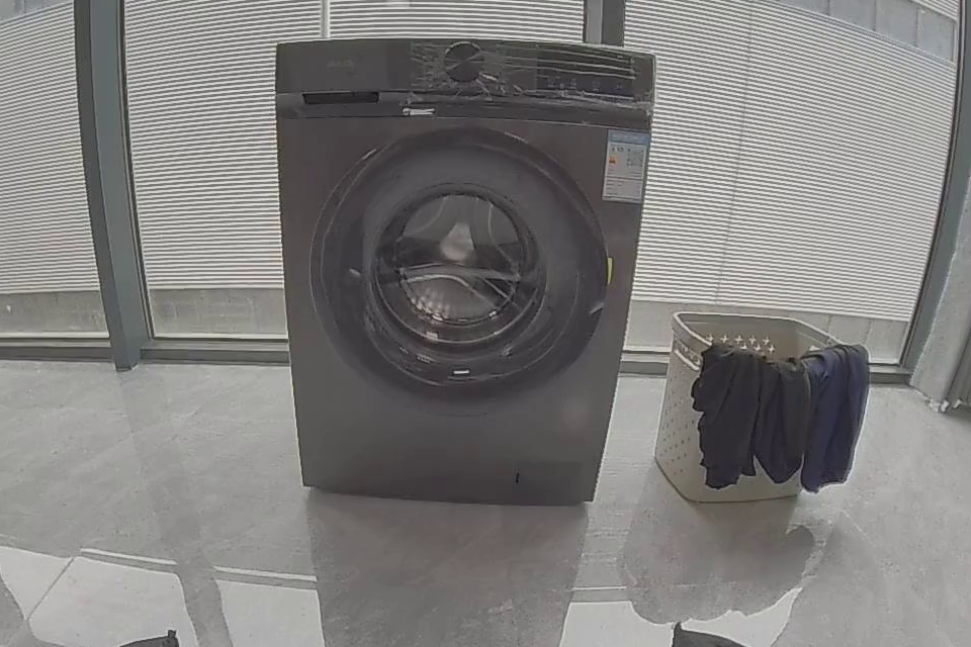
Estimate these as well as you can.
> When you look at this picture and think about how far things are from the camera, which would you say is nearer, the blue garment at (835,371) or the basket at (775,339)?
The closer one is the blue garment.
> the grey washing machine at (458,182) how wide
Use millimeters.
I'd put it at 575 mm.
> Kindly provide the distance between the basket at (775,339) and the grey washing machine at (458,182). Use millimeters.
Roughly 882 mm.
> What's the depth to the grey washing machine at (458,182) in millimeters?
Roughly 780 mm.
